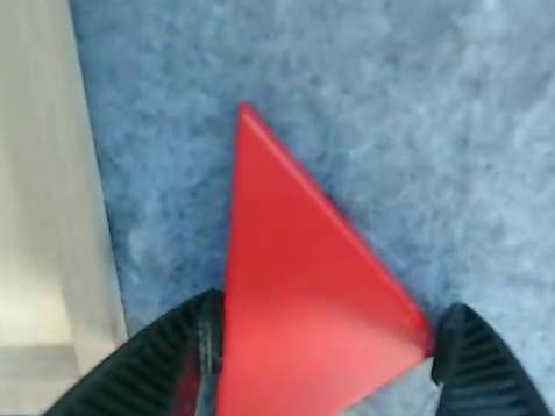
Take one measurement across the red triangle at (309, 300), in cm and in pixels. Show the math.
Real span ≈ 4.0 cm
Endpoints: (226, 294), (418, 308)
Span in the image = √((418 − 226)² + (308 − 294)²) = 193 px
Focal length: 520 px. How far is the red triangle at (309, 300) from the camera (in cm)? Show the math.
Depth = focal length × real span / span in the image = 520 × 4.0 / 193 = 10.8 cm
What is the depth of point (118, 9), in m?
0.096
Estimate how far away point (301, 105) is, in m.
0.101
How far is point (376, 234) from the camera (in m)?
0.111
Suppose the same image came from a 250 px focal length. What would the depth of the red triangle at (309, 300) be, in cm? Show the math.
Depth = focal length × real span / span in the image = 250 × 4.0 / 193 = 5.2 cm
